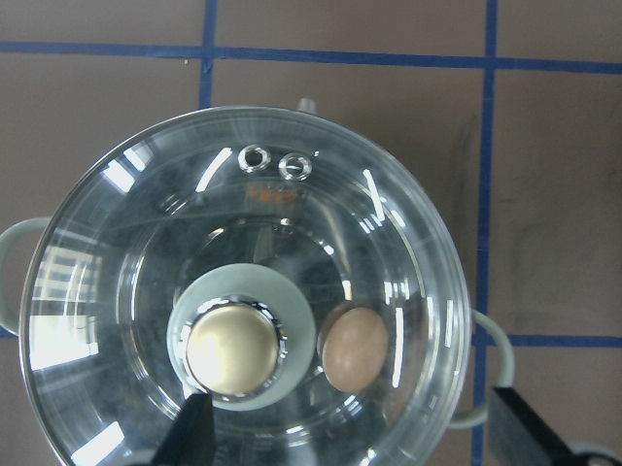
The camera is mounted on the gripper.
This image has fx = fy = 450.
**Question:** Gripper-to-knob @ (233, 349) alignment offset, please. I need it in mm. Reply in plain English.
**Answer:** 44 millimeters left and 9 millimeters up, then it's aligned.

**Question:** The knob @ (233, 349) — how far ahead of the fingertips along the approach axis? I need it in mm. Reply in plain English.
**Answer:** About 23 millimeters along the axis.

